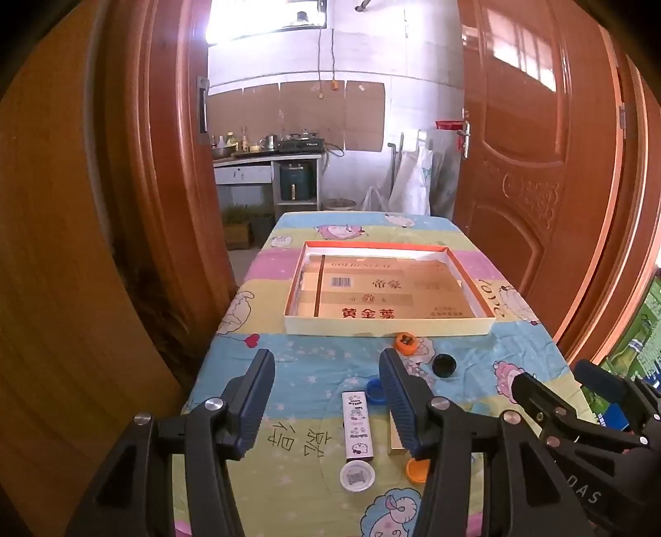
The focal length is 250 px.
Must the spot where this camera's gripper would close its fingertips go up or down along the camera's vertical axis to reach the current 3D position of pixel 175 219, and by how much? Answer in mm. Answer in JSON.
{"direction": "up", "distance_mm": 114}

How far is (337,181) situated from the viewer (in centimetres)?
208.3

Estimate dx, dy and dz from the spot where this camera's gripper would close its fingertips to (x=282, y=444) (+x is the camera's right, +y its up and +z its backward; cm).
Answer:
(-4.4, -11.5, -7.8)

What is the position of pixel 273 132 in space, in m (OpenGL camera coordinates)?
(-0.480, 1.370, -1.881)

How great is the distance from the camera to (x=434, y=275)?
17.47 inches

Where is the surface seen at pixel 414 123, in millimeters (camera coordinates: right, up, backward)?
(761, 1455, -1795)

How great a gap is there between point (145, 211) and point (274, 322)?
227mm

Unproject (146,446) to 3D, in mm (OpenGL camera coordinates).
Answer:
(-54, -47, -50)

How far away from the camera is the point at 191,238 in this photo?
0.282 m

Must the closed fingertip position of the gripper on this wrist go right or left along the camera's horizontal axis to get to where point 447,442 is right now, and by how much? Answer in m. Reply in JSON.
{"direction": "right", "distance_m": 0.033}

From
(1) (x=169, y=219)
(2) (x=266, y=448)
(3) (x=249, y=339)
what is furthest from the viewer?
(3) (x=249, y=339)

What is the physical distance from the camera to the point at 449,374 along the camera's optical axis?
0.268m

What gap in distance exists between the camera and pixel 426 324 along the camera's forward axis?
31.4 cm

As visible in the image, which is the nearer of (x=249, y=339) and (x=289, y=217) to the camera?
(x=249, y=339)

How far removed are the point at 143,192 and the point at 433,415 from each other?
11.37 inches

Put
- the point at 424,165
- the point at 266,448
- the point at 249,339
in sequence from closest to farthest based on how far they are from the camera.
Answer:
1. the point at 266,448
2. the point at 249,339
3. the point at 424,165

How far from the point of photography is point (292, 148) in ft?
5.001

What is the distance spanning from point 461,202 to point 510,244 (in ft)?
1.377

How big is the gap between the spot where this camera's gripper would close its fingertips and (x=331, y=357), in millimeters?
180

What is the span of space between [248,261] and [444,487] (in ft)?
6.313

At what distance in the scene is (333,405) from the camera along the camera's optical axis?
25.0cm

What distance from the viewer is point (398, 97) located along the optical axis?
1.668 metres

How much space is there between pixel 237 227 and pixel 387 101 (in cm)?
167.5

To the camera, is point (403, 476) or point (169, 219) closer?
point (403, 476)

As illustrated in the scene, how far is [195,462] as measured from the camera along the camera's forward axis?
0.157 feet

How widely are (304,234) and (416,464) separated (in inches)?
21.54

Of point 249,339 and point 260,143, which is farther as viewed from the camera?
point 260,143
